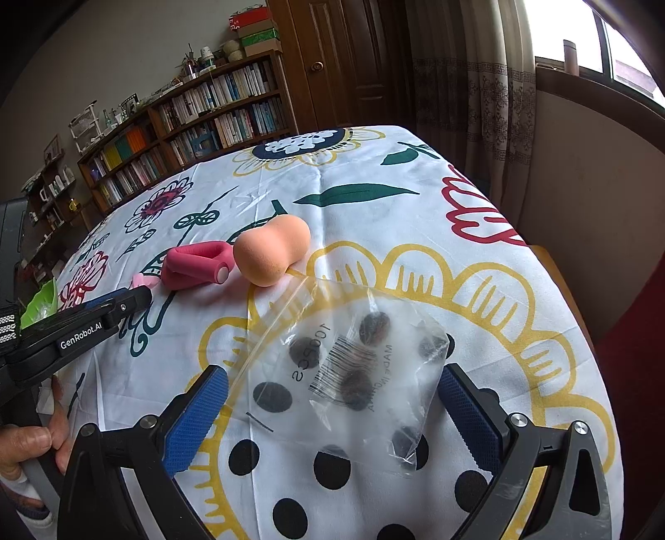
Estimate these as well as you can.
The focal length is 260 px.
Input: Distance from camera to pixel (362, 209): does it exceed 0.1 meters?
Output: yes
Input: Tell me the distance between the camera and pixel (442, 217).
Output: From where the picture was taken, pixel (442, 217) is about 0.184 meters away.
Input: distance camera pixel (491, 259)
Output: In this image, the depth of pixel (491, 259) is roughly 0.149 meters.
Input: Distance between pixel (442, 217) and pixel (405, 331) please
Output: The vector from pixel (442, 217) to pixel (405, 331) has a length of 0.109 meters.
Input: Let me know the depth of pixel (199, 338).
Output: The z-distance from the camera to pixel (199, 338) is 0.148 meters.
